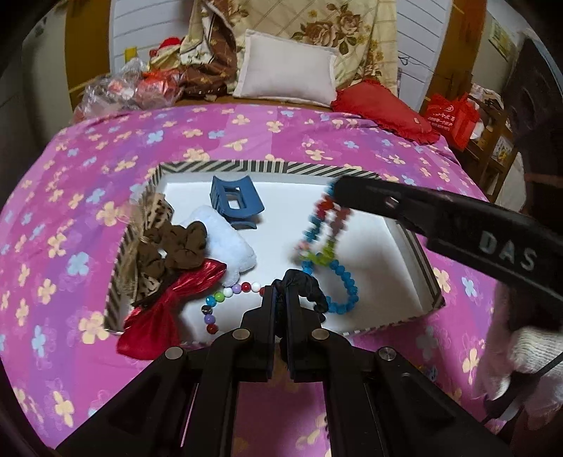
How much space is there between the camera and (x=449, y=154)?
1.886ft

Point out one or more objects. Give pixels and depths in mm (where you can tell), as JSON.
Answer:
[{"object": "black scrunchie", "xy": [302, 284]}, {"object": "pink bedspread", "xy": [246, 133], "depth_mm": 401}, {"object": "tray", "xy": [267, 168], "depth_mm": 286}, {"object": "long multicoloured beaded necklace", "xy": [322, 233]}]

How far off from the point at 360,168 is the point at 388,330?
0.299m

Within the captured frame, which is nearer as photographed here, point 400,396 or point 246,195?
point 400,396

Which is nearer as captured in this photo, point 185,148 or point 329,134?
point 185,148

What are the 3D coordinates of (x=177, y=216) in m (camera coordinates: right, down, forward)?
(-0.128, -0.025, 0.244)

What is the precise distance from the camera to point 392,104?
603mm

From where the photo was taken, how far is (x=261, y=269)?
0.716 feet

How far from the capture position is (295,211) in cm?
27.6

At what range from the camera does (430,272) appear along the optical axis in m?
0.202

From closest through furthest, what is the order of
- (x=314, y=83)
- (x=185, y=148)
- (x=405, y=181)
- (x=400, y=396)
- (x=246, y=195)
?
(x=400, y=396), (x=246, y=195), (x=185, y=148), (x=405, y=181), (x=314, y=83)

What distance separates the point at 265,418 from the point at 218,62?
0.961 metres

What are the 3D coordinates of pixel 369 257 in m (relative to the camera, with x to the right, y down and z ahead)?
(0.106, 0.025, 0.247)

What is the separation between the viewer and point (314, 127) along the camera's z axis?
42.3 cm

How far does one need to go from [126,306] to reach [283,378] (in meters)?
0.157

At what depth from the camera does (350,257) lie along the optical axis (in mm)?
242

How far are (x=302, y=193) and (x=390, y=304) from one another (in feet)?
0.613

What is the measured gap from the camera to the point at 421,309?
0.208 m
